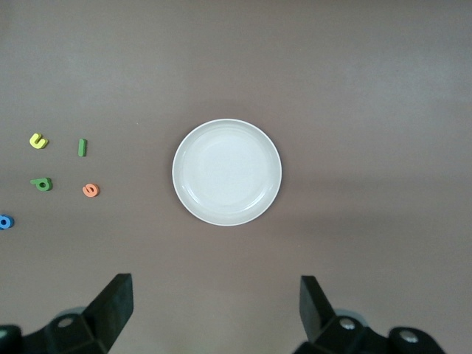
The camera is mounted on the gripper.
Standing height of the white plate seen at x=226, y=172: 0.7 inches
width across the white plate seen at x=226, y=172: 7.7 inches
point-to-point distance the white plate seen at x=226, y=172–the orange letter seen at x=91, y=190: 10.1 inches
